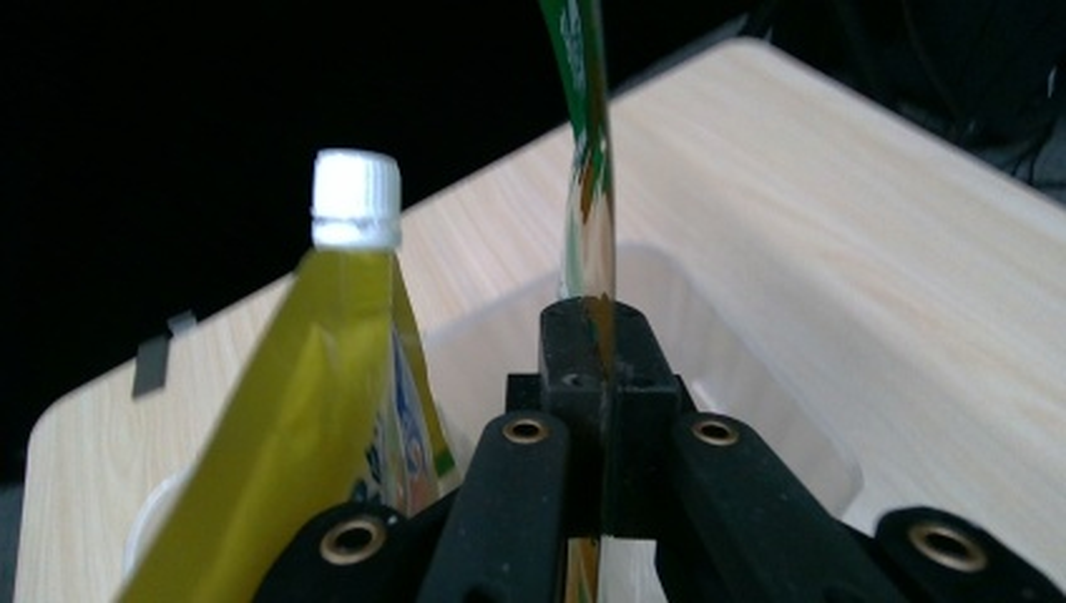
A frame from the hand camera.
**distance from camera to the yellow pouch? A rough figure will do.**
Close to 106 millimetres.

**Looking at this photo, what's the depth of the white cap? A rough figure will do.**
I'd say 124 millimetres.

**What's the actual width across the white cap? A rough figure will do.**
Probably around 20 millimetres.

